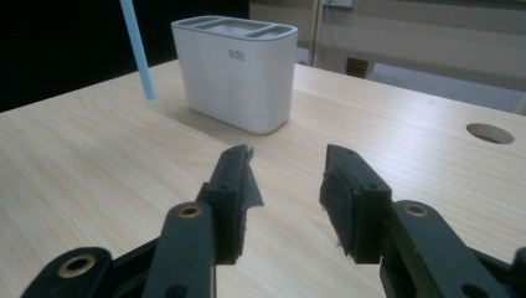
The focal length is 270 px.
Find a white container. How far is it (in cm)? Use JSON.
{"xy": [236, 52], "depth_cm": 27.5}
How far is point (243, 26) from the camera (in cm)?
34.1
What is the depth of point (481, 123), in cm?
35.2
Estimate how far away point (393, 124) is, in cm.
34.8
